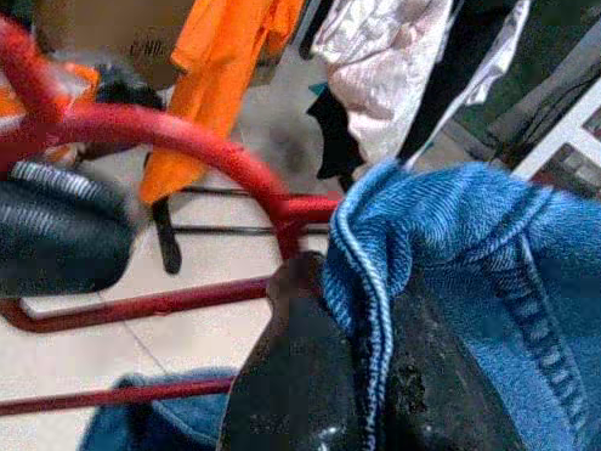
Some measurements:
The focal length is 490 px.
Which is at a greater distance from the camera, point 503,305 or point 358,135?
Point 358,135.

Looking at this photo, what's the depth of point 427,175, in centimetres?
9.1 cm.

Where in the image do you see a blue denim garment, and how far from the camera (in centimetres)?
491,277, 9.4 cm

